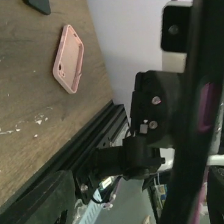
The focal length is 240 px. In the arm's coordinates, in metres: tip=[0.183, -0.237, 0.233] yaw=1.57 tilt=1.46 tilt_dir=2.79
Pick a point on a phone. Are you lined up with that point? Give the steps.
Phone: at (210, 57)
Going straight down, the gripper lands at: (140, 183)
Gap right in the picture ~ -0.037 m (measured in the arm's xy plane; from this camera angle, the point appears right of the landing spot)
Gap up in the picture ~ 0.020 m
Picture right, in the arm's axes = (cos(yaw), sin(yaw)) = (cos(1.57), sin(1.57)) = (0.001, 1.000)
Picture up, in the arm's axes = (-sin(yaw), cos(yaw)) = (-1.000, 0.001)
Move = gap right * picture right + gap up * picture up = -0.037 * (0.001, 1.000) + 0.020 * (-1.000, 0.001) = (-0.020, -0.037) m
Target = tip + move = (0.183, -0.237) + (-0.020, -0.037) = (0.163, -0.274) m
Length of the move = sqrt((-0.020)**2 + (-0.037)**2) = 0.042 m
Lined up (within 0.02 m)? 0.042 >= 0.02, so no
